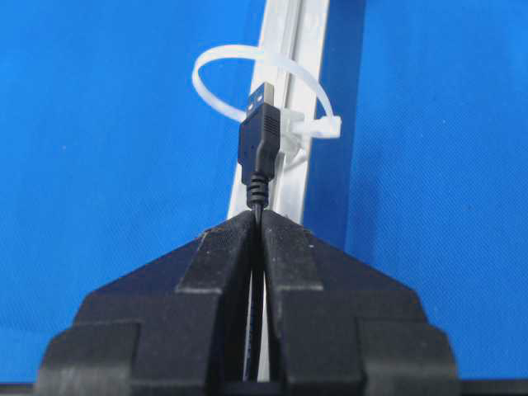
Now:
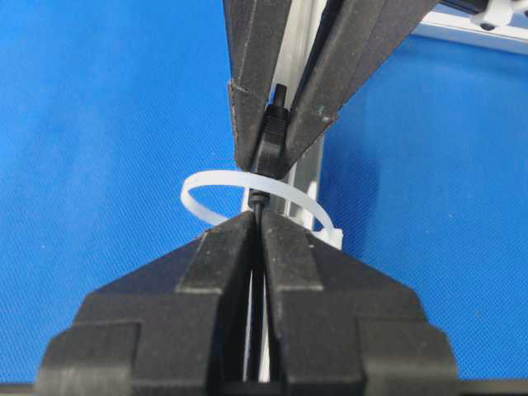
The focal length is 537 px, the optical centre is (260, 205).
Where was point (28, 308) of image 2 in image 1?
[52, 201]
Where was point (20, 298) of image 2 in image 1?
[44, 193]
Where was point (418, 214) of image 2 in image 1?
[413, 120]
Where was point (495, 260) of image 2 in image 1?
[485, 160]
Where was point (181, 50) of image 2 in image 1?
out of view
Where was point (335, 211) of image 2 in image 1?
hidden
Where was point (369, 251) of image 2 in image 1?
[366, 152]
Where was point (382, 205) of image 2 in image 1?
[379, 113]
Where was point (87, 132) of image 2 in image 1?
[101, 48]
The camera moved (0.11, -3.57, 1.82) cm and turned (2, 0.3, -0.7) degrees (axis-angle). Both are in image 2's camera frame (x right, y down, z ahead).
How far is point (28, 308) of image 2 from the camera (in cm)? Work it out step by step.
Same point in image 1: (52, 201)
Lens distortion: small
Without the rotation = (52, 201) rotated by (-2, -0.3, 0.7) degrees = (49, 217)
Shift in y = 217 - 308 = -91 px
Pixels from centre = 217 - 205 = 12 px
Depth = (focal length * move down - pixels from centre * move ahead) / shift = (537 * (-3.57) - 12 * 1.82) / (-91) = (-1917.09 - 21.84) / (-91) = -1938.93 / (-91) = 21.3 cm
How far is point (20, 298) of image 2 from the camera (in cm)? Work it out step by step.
Same point in image 1: (44, 193)
Lens distortion: small
Without the rotation = (44, 193) rotated by (-2, -0.3, 0.7) degrees = (41, 209)
Shift in y = 209 - 298 = -89 px
Pixels from centre = 209 - 205 = 4 px
Depth = (focal length * move down - pixels from centre * move ahead) / shift = (537 * (-3.57) - 4 * 1.82) / (-89) = (-1917.09 - 7.28) / (-89) = -1924.37 / (-89) = 21.6 cm
